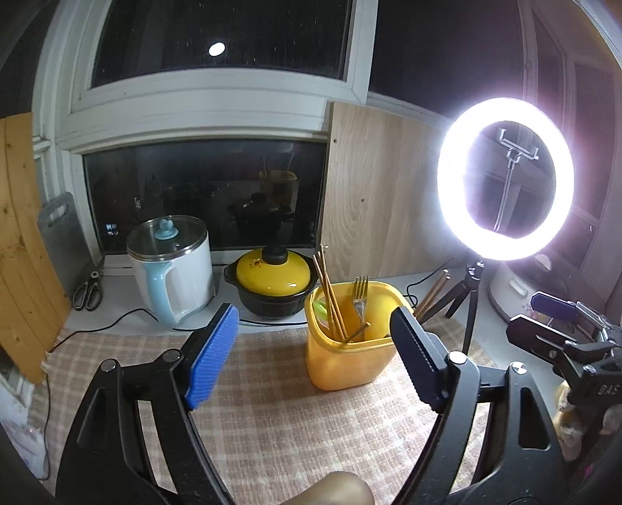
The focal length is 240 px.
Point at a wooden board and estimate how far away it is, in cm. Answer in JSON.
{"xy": [383, 223], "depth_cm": 56.0}
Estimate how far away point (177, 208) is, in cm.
51.7
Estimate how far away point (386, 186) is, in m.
0.52
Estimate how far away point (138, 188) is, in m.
0.46
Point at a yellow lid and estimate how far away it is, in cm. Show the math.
Location: (273, 270)
Edge pixels: (236, 271), (310, 271)
Size in pixels = 310 - 236 = 74 px
Real size ≈ 14.3 cm
Depth = focal length · real size / size in pixels = 240 · 14.3 / 74 = 46.4 cm
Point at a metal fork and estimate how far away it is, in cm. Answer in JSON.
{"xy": [359, 291], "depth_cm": 35.8}
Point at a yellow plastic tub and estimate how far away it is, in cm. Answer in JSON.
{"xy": [335, 365], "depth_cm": 27.8}
